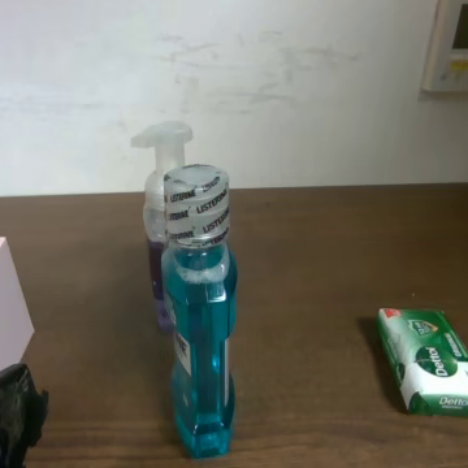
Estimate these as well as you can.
Question: By how much, and which way, is the teal mouthwash bottle located at (198,259) off to the side of the gripper (m)? Positive means right.
Answer: -0.019

Question: How far off is the green soap packet located at (432,363) from the hand's fingertips (m)?
Answer: 0.243

